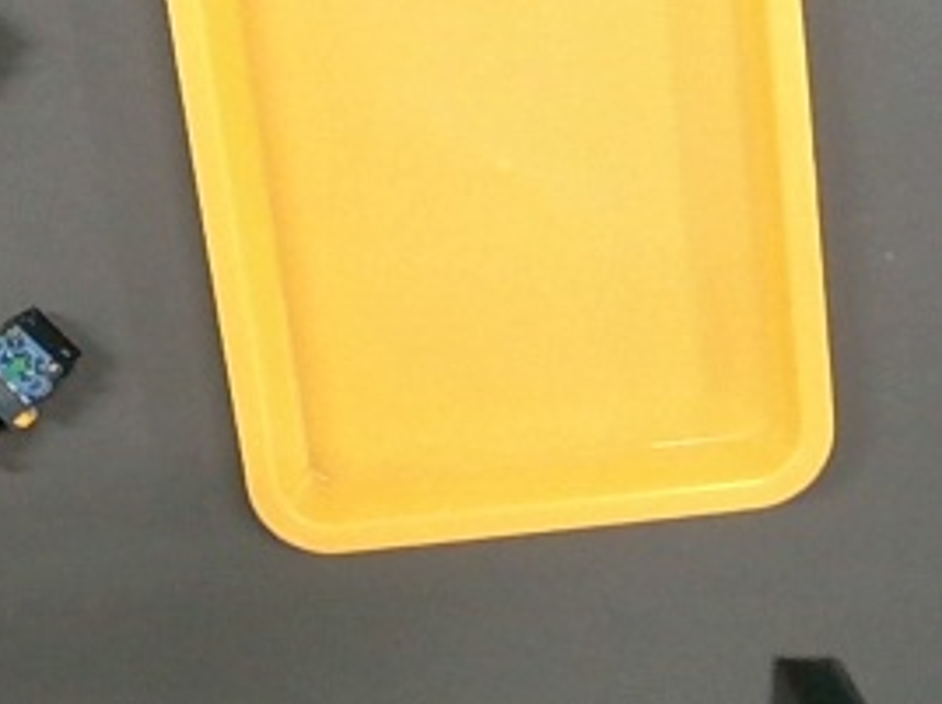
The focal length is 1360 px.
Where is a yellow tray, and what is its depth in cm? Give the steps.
Position in the image: (485, 5)
Edge pixels: (200, 189), (808, 113)
Apparent size = √((808 - 200)² + (189 - 113)²) = 613 px
True size ≈ 26.5 cm
Distance = focal length · true size / apparent size = 1360 · 26.5 / 613 = 58.8 cm
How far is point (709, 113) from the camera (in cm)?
60.3
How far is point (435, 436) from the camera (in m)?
0.636
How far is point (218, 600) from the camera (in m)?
0.660
